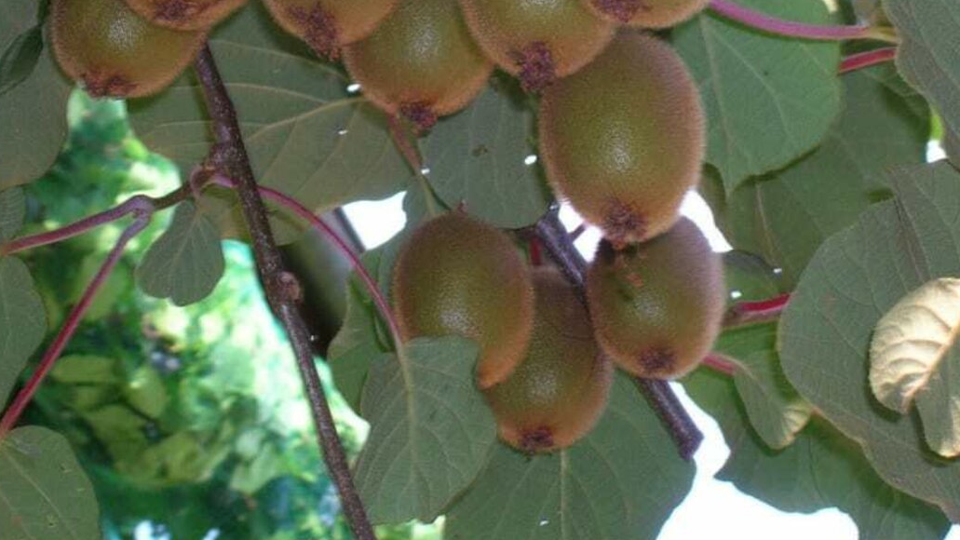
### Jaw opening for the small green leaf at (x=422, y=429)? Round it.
0.04 m.

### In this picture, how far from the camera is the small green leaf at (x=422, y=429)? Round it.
0.67 m.

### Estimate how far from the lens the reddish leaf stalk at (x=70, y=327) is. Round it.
0.71 m.

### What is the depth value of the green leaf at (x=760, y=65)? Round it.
0.71 m.

